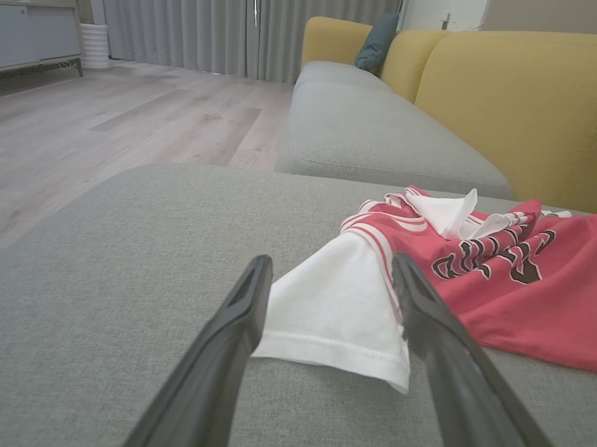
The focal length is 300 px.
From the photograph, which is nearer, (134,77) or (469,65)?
(469,65)

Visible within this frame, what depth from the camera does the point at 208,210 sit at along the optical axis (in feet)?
1.164

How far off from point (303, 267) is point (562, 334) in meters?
0.223

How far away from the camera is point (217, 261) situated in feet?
0.918

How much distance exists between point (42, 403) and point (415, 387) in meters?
0.226

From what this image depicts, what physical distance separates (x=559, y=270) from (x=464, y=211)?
0.387 feet

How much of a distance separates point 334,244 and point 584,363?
215mm

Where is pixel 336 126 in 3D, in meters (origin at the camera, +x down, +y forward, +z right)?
(-0.246, 0.778, 0.099)

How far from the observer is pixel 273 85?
3.371 meters

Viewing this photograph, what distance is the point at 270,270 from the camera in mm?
103

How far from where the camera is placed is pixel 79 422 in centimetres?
16.9

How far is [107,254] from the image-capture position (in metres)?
0.285

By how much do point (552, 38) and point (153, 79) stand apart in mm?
2990

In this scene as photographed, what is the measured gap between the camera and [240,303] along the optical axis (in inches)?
3.34

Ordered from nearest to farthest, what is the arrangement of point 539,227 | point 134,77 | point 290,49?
point 539,227
point 134,77
point 290,49

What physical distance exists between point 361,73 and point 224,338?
226.3cm

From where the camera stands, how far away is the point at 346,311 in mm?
200

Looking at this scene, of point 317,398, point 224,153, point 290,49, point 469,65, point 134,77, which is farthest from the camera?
point 290,49

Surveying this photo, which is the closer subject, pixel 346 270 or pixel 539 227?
pixel 346 270

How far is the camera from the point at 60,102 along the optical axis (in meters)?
1.942

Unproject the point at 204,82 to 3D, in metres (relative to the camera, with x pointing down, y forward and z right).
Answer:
(-1.317, 2.976, -0.867)

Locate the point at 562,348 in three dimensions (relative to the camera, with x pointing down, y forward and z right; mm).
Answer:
(97, 206, 204)
